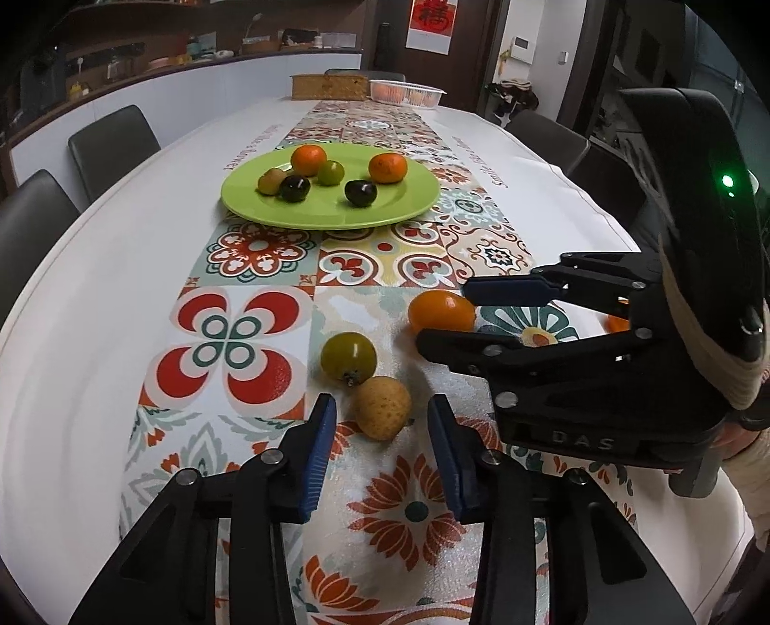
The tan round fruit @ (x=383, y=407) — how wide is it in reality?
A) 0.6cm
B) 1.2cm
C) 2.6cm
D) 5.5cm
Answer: C
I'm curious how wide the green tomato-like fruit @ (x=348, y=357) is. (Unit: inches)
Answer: 1.0in
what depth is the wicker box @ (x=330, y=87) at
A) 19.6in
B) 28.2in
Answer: B
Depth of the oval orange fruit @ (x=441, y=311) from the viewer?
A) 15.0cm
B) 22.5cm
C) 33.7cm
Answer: A
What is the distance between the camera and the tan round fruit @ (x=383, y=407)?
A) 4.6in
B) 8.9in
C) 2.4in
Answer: A
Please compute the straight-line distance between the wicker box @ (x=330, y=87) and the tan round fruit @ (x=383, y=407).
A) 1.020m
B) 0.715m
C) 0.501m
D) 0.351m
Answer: A
